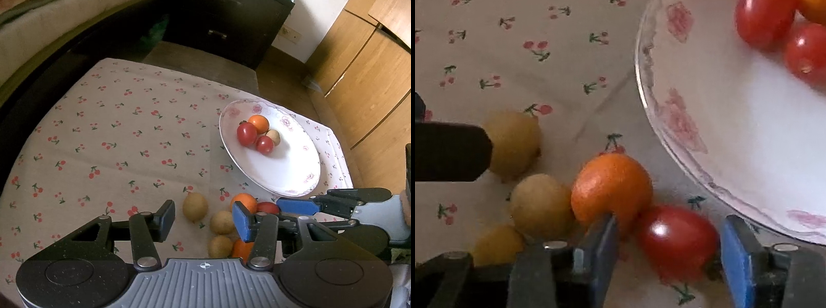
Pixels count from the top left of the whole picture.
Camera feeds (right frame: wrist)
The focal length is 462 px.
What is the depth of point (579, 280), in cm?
9.4
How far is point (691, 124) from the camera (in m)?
0.200
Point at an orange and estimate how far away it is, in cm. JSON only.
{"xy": [611, 192], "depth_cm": 17.3}
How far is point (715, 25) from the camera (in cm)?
23.5
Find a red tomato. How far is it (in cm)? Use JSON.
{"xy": [676, 239], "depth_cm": 16.3}
